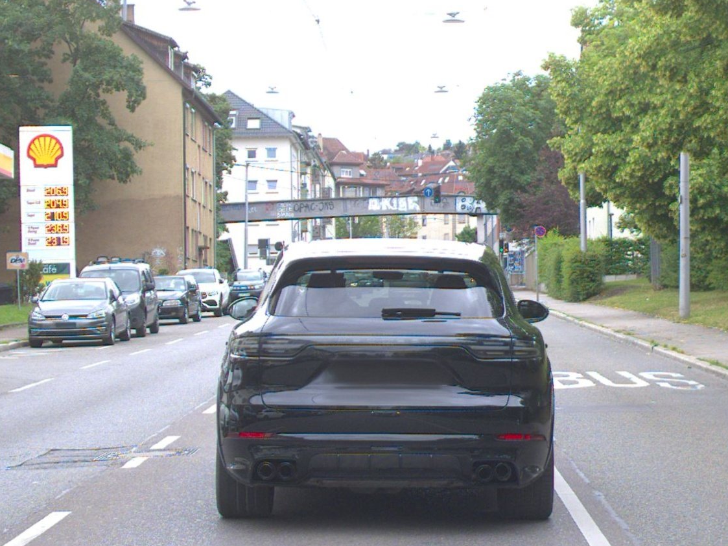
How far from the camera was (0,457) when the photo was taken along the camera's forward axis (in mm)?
18221

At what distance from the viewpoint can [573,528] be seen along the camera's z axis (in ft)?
41.8

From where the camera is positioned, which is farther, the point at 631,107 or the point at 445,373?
the point at 631,107

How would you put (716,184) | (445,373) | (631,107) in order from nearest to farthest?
(445,373) → (716,184) → (631,107)

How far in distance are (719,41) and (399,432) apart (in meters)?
36.2

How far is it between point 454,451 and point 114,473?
498 cm

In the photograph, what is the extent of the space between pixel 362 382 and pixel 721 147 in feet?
117

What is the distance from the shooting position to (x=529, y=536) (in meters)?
12.4

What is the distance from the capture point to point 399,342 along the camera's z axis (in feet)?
39.0

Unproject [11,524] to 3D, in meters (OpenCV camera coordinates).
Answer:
(-2.07, 1.47, 13.13)

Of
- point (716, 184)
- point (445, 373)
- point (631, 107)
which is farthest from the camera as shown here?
point (631, 107)

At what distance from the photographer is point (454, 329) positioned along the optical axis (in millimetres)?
11931

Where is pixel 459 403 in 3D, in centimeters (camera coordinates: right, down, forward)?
(51, 69, 1181)

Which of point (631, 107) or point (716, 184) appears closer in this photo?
point (716, 184)

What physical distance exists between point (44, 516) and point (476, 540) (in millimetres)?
2798

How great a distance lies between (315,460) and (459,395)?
33.4 inches

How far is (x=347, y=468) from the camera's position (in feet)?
39.1

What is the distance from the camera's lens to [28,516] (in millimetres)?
13510

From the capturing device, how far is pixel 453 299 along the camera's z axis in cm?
1216

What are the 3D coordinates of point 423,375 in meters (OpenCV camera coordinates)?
(0.32, 0.55, 11.94)

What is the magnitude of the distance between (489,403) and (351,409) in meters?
0.75

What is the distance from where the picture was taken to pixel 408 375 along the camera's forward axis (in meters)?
11.9
